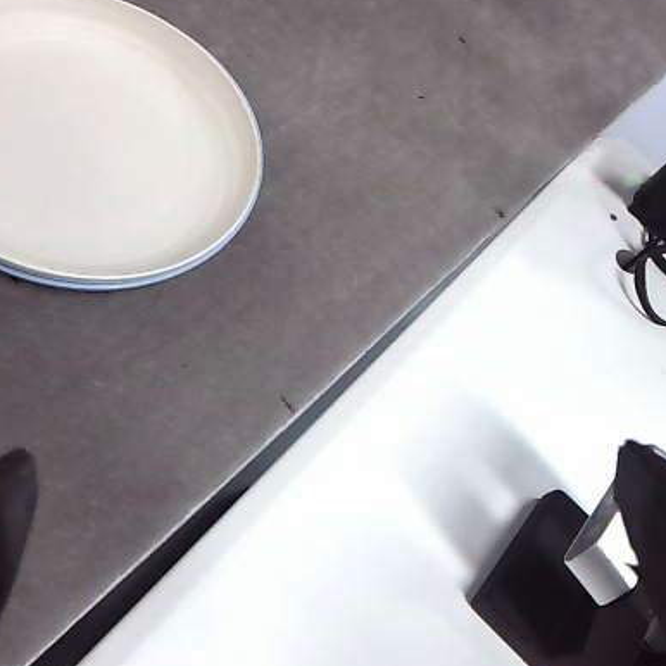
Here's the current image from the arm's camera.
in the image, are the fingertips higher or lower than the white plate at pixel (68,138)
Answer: The fingertips are lower in the image.
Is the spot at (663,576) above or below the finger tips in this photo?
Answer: In the photo, the spot at (663,576) is below the finger tips.
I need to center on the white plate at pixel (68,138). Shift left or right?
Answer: Hmm, left.
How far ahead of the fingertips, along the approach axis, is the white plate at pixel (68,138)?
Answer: Something like 354 mm.
